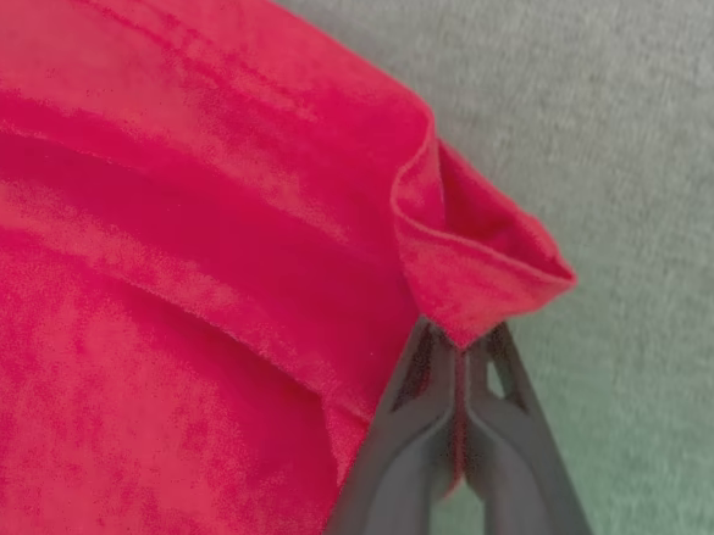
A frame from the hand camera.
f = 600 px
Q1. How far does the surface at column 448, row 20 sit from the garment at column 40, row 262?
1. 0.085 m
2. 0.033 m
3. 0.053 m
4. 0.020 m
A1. 1

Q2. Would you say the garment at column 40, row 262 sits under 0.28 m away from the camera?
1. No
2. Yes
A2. 2

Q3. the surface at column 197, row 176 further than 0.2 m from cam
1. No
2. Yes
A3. 1

